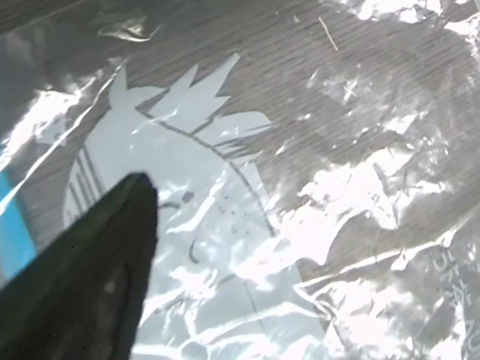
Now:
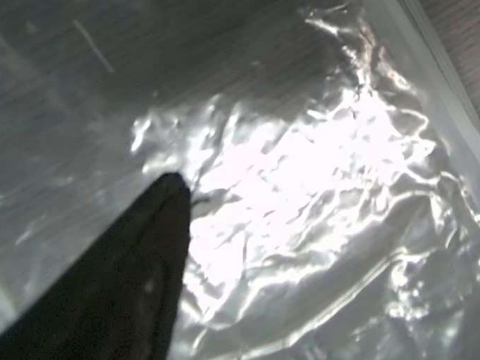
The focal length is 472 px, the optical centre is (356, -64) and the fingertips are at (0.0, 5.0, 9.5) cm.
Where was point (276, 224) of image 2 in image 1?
[426, 158]
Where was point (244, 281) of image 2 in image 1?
[406, 197]
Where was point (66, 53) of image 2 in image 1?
[313, 36]
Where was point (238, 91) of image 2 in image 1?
[406, 68]
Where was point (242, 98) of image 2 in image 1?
[408, 72]
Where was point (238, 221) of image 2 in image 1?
[402, 154]
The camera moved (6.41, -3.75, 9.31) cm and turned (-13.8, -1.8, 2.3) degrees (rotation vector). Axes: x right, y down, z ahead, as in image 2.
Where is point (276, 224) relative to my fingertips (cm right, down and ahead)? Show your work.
Same point in image 1: (426, 158)
Lens distortion: small
With the camera's turn undone = (426, 158) rotated by (13.8, 1.8, -2.3) degrees = (441, 29)
Parallax in y = 29 − 224 = -195 px
Pixels from centre = 29 − (-64) = 93 px
Depth = (focal length × move down − pixels from centre × move ahead) ÷ parallax = (472 × (-3.75) − 93 × 9.31) ÷ (-195) = (-1770 − 865.83) ÷ (-195) = -2635.83 ÷ (-195) = 13.5 cm
Right of the camera ≈ -2.3 cm
Down from the camera ≈ 7.7 cm
From the fingertips = (right, down, depth) − fingertips = (-2.3, 7.7, 13.5) − (0.0, 5.0, 9.5) = (-2.3, 2.7, 4.0) cm
Between the fingers? no
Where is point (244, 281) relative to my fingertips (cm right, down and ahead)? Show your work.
Same point in image 1: (406, 197)
Lens distortion: small
With the camera's turn undone = (406, 197) rotated by (13.8, 1.8, -2.3) degrees = (423, 62)
Parallax in y = 62 − 281 = -219 px
Pixels from centre = 62 − (-64) = 126 px
Depth = (focal length × move down − pixels from centre × move ahead) ÷ parallax = (472 × (-3.75) − 126 × 9.31) ÷ (-219) = (-1770 − 1173.06) ÷ (-219) = -2943.06 ÷ (-219) = 13.4 cm
Right of the camera ≈ -3.2 cm
Down from the camera ≈ 9.2 cm
From the fingertips = (right, down, depth) − fingertips = (-3.2, 9.2, 13.4) − (0.0, 5.0, 9.5) = (-3.2, 4.2, 3.9) cm
Between the fingers? no
